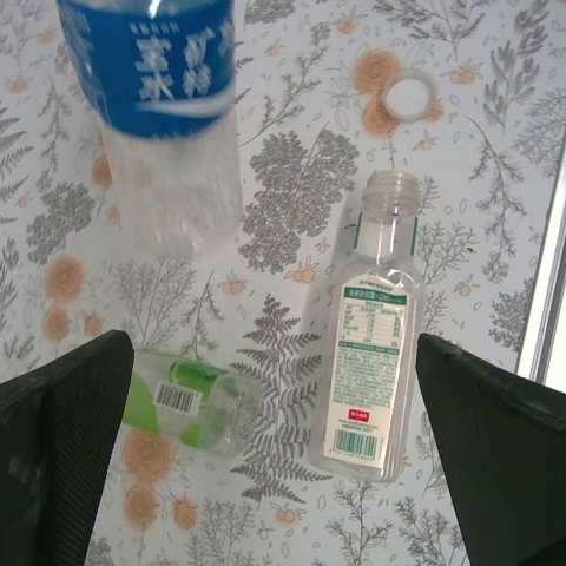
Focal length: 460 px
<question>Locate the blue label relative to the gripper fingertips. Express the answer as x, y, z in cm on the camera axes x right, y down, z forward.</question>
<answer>[-3.9, -9.0, 0.8]</answer>
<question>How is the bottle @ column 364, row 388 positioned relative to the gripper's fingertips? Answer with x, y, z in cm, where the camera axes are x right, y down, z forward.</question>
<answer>[5.9, 4.6, 13.7]</answer>
